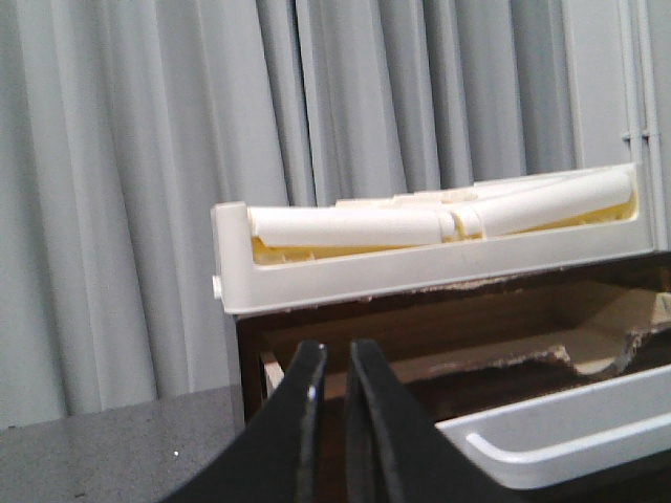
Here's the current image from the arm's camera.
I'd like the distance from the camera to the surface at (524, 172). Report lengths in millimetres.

It's 1027 mm away.

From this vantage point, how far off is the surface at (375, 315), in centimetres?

34.3 cm or so.

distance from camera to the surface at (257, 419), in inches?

The camera is 3.1 in from the surface at (257, 419).

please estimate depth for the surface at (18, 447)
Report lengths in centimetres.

About 68.6 cm.

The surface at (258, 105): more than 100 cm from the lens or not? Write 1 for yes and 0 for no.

0

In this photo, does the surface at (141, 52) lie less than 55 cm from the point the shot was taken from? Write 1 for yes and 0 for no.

0

